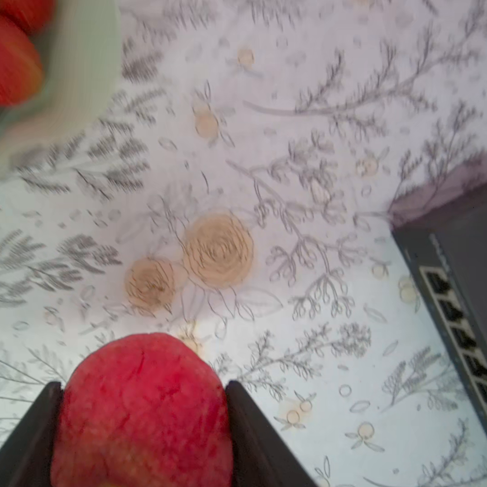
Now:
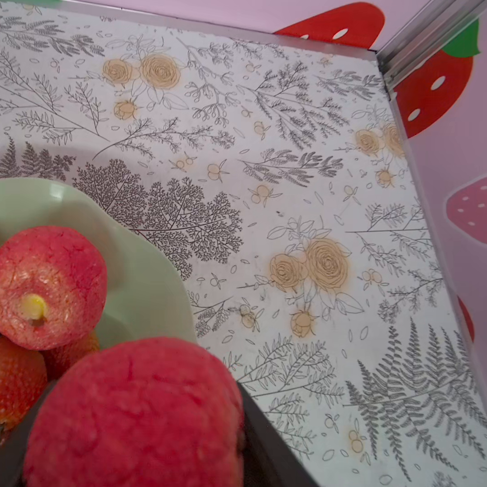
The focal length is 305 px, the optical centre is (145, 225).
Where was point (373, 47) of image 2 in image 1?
out of view
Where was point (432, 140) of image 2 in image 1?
out of view
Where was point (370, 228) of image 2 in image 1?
out of view
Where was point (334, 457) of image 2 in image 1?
[334, 10]
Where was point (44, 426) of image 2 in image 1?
on the gripper
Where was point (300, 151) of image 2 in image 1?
out of view
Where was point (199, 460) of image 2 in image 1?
moved
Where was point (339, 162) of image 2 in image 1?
out of view
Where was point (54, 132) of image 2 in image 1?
out of view
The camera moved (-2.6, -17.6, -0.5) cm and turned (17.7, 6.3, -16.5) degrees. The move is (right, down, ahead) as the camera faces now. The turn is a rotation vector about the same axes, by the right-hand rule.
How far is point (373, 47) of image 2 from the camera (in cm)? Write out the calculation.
Match in image 1: out of view, so can't triangulate
Depth: about 37.2 cm
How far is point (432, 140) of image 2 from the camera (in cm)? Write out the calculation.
Match in image 1: out of view, so can't triangulate
Depth: about 35.4 cm
